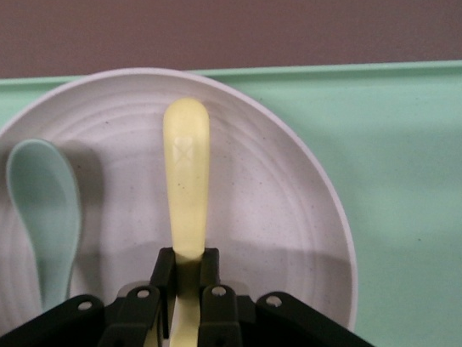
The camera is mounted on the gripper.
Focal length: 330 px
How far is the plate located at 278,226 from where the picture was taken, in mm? 172 millimeters.
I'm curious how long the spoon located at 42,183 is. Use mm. 74 millimeters.
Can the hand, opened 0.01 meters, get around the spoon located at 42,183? Nope.
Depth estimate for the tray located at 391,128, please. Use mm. 171 millimeters.
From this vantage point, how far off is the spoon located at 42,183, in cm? 16.7 centimeters.
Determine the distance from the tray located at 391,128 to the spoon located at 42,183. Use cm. 18.3 centimeters.
